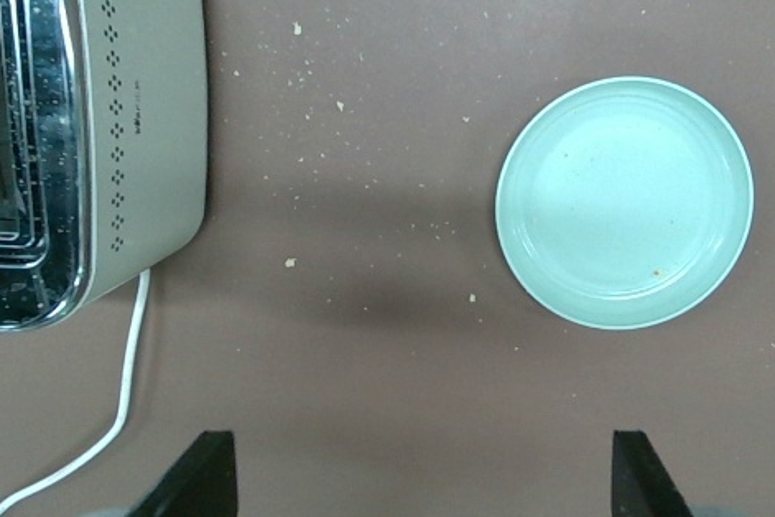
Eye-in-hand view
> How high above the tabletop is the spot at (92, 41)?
16.6 cm.
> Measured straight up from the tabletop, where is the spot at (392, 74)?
0.0 cm.
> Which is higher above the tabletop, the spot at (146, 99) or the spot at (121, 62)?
The spot at (121, 62).
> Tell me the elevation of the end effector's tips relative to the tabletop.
35.6 cm.
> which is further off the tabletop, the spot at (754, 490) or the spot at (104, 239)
The spot at (104, 239).
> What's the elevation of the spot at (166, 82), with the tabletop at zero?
8.4 cm.
